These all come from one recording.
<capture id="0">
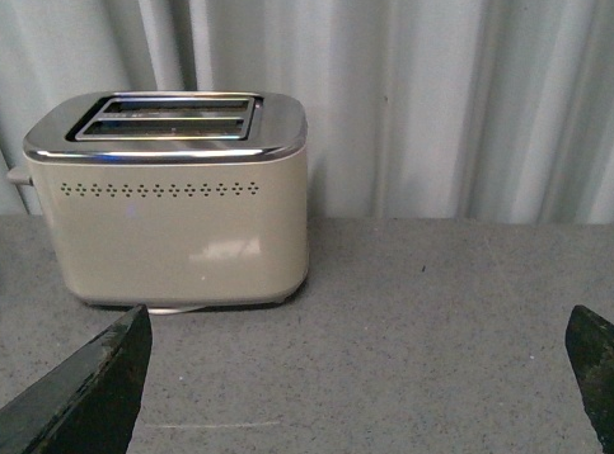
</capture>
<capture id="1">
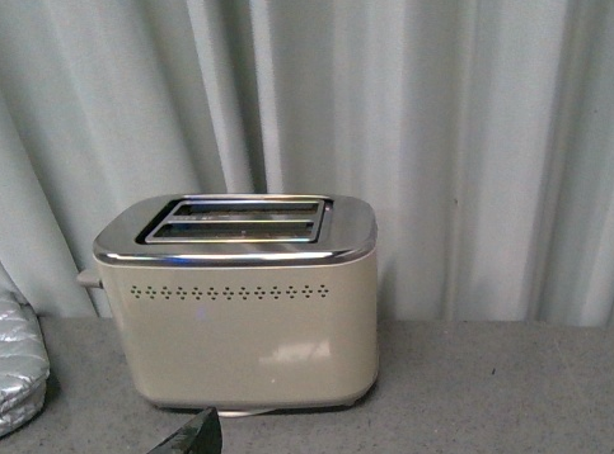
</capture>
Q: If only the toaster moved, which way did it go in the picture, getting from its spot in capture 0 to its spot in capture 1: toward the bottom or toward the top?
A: Toward the bottom.
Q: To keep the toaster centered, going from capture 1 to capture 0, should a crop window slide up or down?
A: Up.
